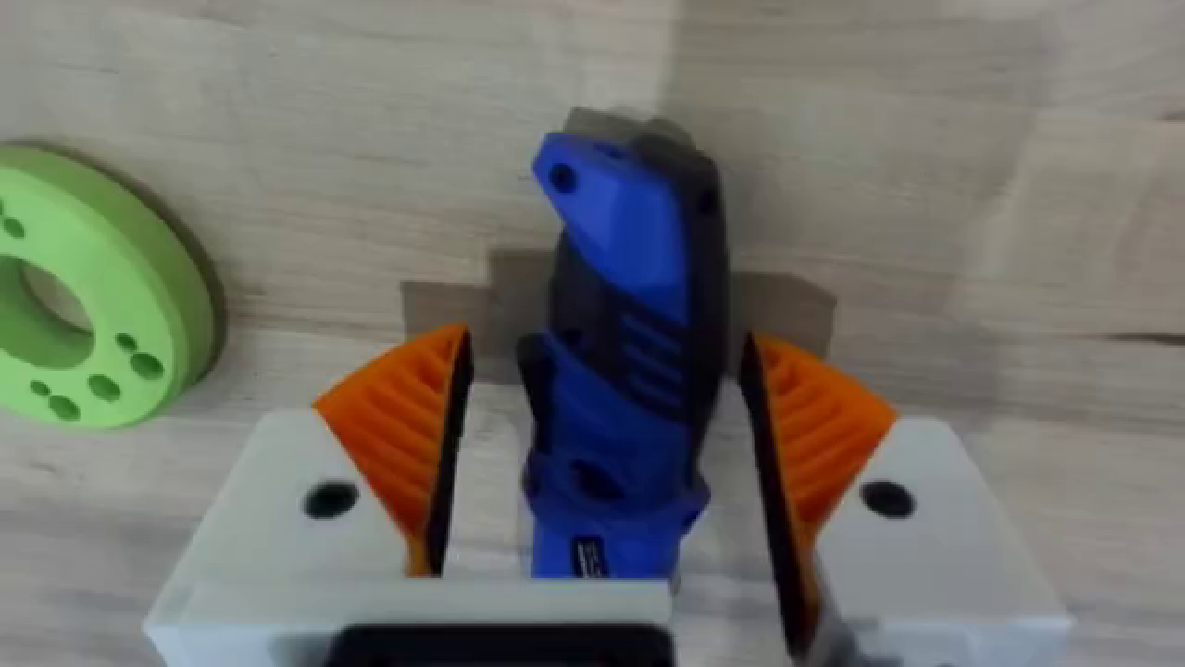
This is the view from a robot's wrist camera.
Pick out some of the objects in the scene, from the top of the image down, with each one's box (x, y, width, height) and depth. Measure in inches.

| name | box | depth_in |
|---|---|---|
| blue utility knife | [517, 133, 211, 445] | 6.6 |
| green plastic ring | [0, 146, 215, 282] | 7.7 |

